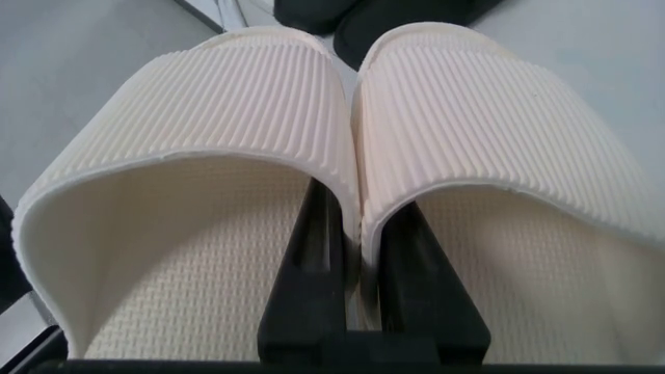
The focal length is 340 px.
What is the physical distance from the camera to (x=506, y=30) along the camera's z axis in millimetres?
312

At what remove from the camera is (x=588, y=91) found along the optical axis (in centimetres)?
27.2

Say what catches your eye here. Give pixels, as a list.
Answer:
- black slippers (353, 10)
- white slippers (260, 135)
